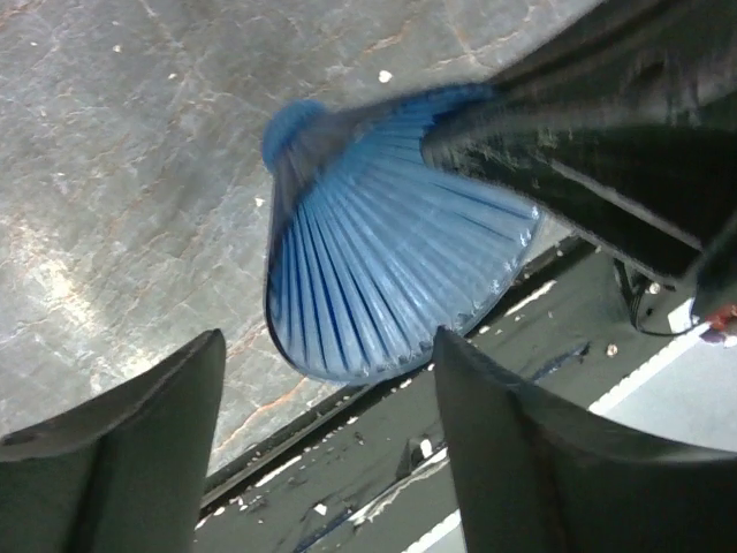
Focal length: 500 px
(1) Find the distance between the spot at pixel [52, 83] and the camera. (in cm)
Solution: 21
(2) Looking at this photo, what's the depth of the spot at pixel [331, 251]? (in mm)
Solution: 156
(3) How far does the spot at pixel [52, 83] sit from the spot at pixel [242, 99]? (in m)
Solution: 0.09
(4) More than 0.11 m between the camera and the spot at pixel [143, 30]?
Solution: yes
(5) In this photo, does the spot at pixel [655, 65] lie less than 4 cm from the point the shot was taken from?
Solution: no
